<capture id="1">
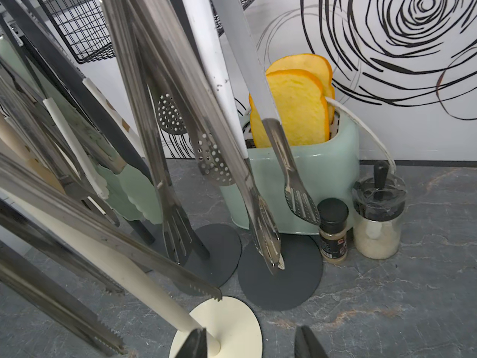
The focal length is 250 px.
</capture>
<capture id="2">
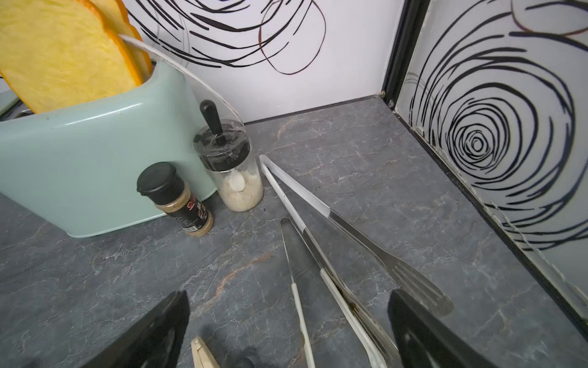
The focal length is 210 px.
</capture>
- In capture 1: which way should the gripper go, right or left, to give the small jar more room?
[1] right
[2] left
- [2] left
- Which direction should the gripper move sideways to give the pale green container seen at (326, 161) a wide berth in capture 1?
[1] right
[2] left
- [2] left
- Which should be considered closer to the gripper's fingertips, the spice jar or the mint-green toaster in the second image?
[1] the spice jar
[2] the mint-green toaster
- [1] the spice jar
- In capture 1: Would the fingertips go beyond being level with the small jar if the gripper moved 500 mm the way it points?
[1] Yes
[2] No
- [1] Yes
